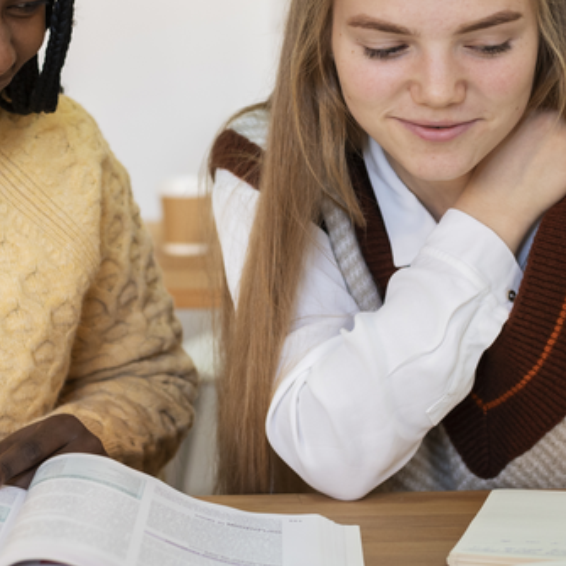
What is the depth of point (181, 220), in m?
2.105
